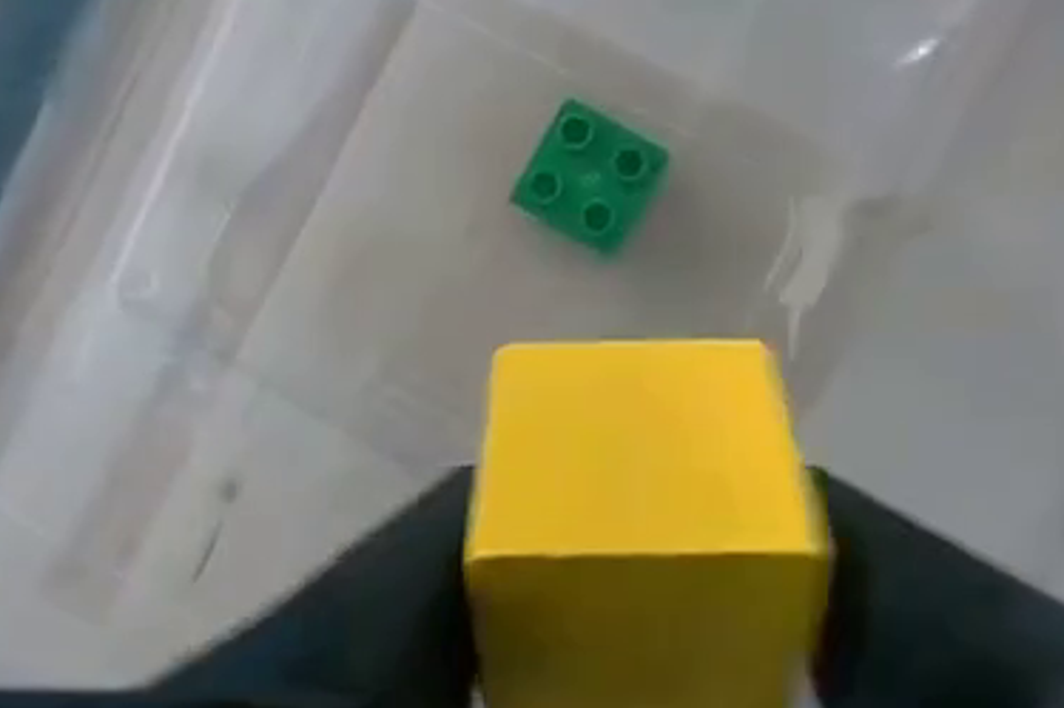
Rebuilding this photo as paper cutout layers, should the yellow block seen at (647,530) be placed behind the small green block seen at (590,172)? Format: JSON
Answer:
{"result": "no"}
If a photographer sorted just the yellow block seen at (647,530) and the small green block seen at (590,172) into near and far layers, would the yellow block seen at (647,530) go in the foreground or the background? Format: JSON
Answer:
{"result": "the foreground"}
